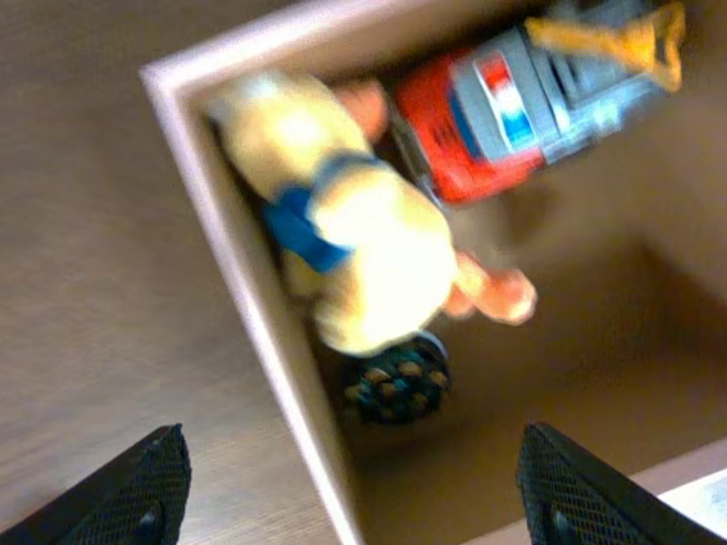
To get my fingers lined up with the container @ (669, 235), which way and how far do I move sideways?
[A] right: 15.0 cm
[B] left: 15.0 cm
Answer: [A] right: 15.0 cm
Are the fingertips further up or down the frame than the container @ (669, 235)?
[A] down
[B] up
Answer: [A] down
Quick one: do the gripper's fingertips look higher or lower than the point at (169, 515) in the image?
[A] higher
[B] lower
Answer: [A] higher
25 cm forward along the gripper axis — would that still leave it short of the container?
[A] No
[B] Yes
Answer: [A] No
